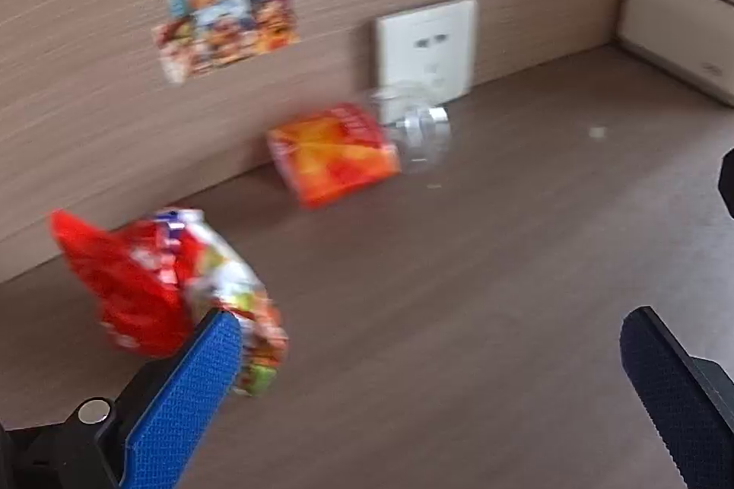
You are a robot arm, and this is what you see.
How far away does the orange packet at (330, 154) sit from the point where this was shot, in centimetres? 26 cm.
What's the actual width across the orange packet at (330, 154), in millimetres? 64 mm.
